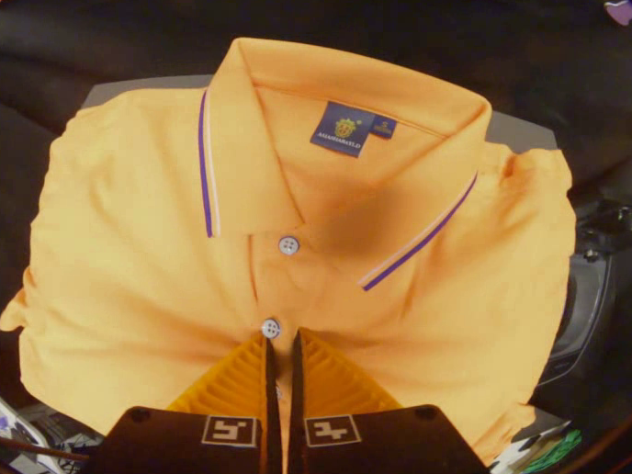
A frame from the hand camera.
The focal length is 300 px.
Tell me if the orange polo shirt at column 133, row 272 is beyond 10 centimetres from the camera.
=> yes
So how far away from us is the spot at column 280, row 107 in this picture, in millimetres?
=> 167 millimetres
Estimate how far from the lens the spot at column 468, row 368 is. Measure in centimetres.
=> 13.3 centimetres
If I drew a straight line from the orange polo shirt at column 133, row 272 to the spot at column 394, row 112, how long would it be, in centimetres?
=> 18.8 centimetres
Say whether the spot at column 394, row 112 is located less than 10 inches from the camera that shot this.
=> yes
